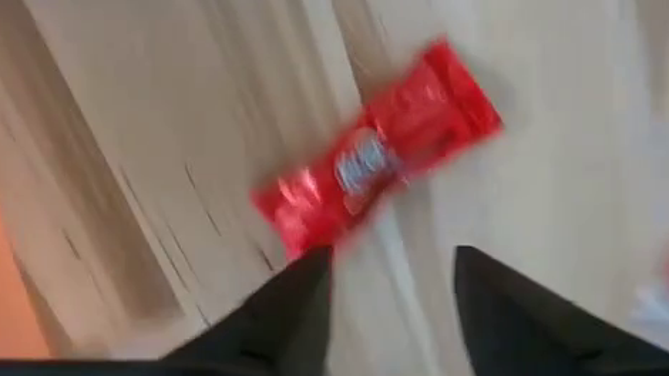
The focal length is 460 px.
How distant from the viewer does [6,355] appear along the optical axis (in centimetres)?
18.0

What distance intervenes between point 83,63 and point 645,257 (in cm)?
22.5

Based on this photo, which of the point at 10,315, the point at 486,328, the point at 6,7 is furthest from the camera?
the point at 10,315

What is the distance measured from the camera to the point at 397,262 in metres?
0.180

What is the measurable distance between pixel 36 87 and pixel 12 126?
0.016 m

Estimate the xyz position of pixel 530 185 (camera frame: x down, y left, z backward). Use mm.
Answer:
(-1, -75, -173)

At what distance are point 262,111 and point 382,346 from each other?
10.8 centimetres

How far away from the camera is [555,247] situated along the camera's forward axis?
7.17 inches

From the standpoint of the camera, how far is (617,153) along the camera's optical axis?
0.171 meters

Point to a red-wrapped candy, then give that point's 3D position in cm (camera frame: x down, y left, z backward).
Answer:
[376,163], at (-0.8, -1.4, -15.7)

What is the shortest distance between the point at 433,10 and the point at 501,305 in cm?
10.8

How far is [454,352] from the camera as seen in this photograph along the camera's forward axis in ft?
0.639

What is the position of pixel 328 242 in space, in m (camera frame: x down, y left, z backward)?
(0.020, 0.002, -0.169)

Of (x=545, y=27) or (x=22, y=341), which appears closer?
(x=545, y=27)

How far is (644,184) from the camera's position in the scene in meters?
0.176

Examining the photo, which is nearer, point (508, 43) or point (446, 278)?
point (508, 43)

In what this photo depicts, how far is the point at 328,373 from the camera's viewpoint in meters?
0.194

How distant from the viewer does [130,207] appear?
0.546 feet
